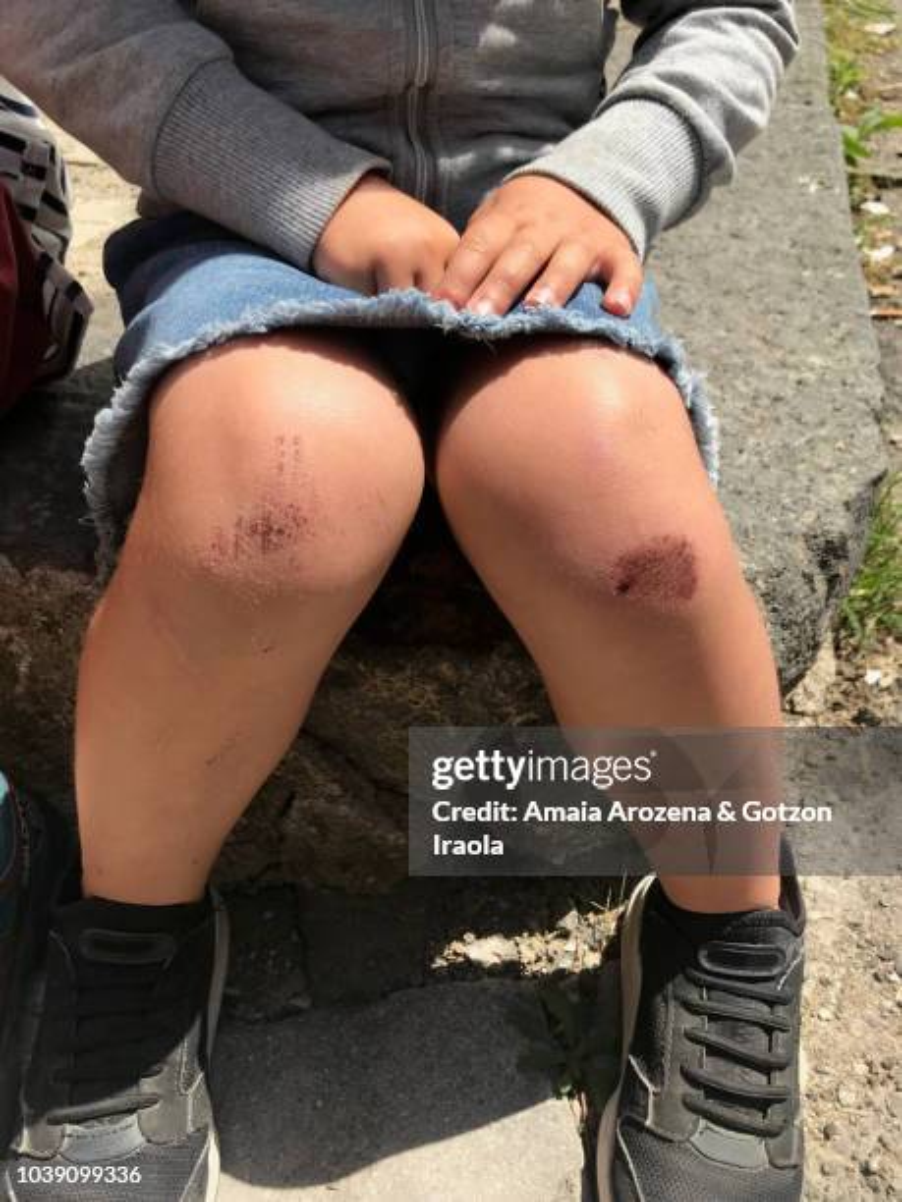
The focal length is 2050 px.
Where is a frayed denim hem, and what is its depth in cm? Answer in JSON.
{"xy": [354, 313], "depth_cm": 60.7}
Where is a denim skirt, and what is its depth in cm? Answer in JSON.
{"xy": [266, 295], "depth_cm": 62.7}
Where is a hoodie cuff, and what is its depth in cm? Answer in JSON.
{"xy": [254, 163], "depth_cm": 65.2}
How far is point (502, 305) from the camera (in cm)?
61.9
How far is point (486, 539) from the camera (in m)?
0.62
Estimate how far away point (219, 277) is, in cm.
64.4
